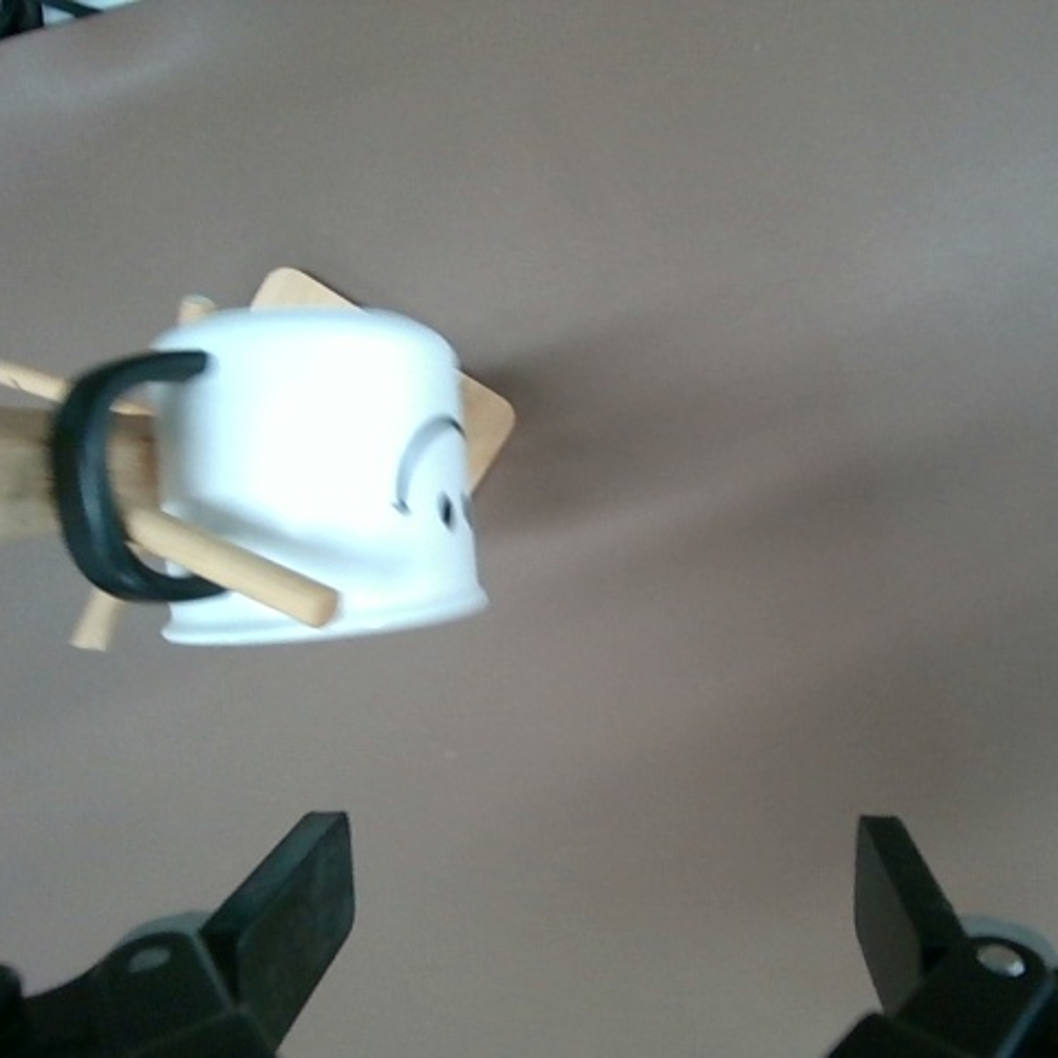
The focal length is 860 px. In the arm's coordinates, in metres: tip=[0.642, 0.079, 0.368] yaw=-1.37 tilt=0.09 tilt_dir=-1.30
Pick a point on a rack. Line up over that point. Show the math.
Rack: pixel (14, 474)
Spot straight below the gripper: (589, 590)
Gap right in the image ≈ -0.132 m
Gap up in the image ≈ 0.077 m
Image right, in the arm's axes = (cos(yaw), sin(yaw)) = (cos(-1.37), sin(-1.37)) = (0.199, -0.980)
Image up, in the arm's axes = (-sin(yaw), cos(yaw)) = (0.980, 0.199)
Move = gap right × image right + gap up × image up = -0.132 × (0.199, -0.980) + 0.077 × (0.980, 0.199) = (0.049, 0.145) m
Goal = tip + move = (0.642, 0.079) + (0.049, 0.145) = (0.691, 0.224) m
Distance to move = √(0.049² + 0.145²) = 0.153 m
Lined up before moving (within 0.02 m)? 0.153 ≥ 0.02, so no
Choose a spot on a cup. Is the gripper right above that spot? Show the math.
Cup: pixel (311, 474)
Spot straight below the gripper: (589, 590)
Gap right in the image ≈ -0.074 m
Gap up in the image ≈ 0.075 m
Image right, in the arm's axes = (cos(yaw), sin(yaw)) = (cos(-1.37), sin(-1.37)) = (0.199, -0.980)
Image up, in the arm's axes = (-sin(yaw), cos(yaw)) = (0.980, 0.199)
Move = gap right × image right + gap up × image up = -0.074 × (0.199, -0.980) + 0.075 × (0.980, 0.199) = (0.059, 0.087) m
Goal = tip + move = (0.642, 0.079) + (0.059, 0.087) = (0.701, 0.166) m
Distance to move = √(0.059² + 0.087²) = 0.105 m
Lined up (within 0.02 m)? 0.105 ≥ 0.02, so no
